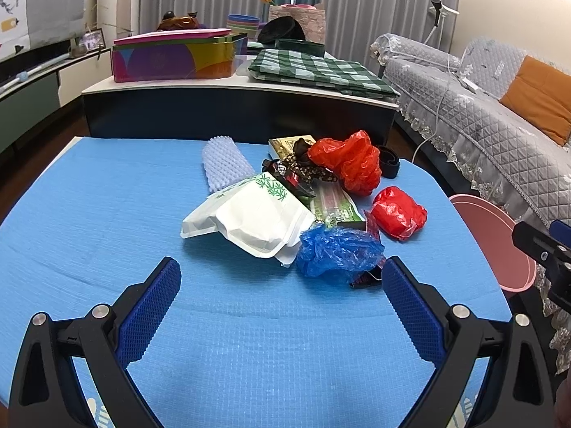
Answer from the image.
Before I pick it up, is the loose red bag located at x=348, y=162 wider than 0.04 metres? Return a boolean.
True
Which is farther from the spot the photo was taken from, the low cabinet or the white foam box?
The low cabinet.
Compute the depth of the loose red bag located at x=348, y=162 in camera coordinates. Roughly is fine.
0.30 metres.
Can you estimate how far the white foam box located at x=253, y=215 is from the pale bumpy roll located at x=225, y=166? Roughly is fine.
0.13 metres.
Could you tell me how far apart the blue plastic bag located at x=338, y=250 and the blue table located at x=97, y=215 really are? Roughly is fine.
0.28 metres.
What distance separates the blue table from the camera? Roughly is fine.
0.25 metres.
